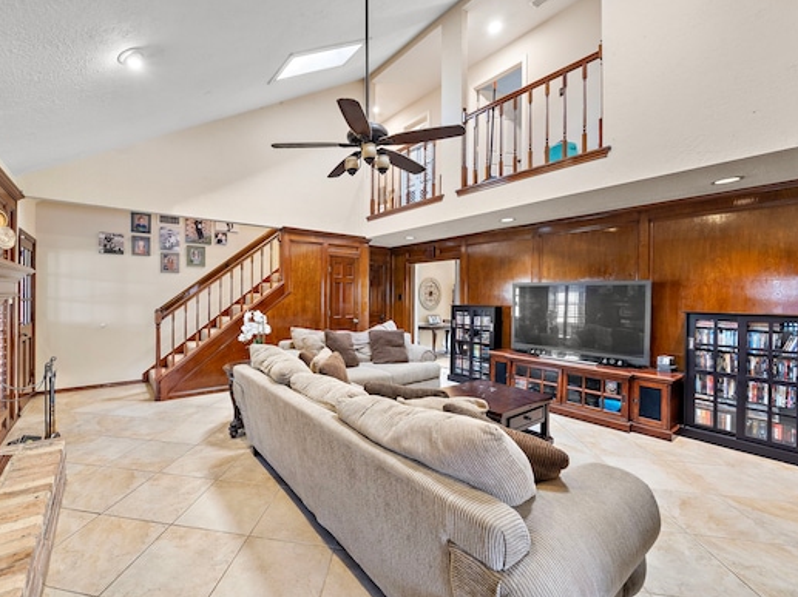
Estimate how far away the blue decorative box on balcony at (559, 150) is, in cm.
419.5
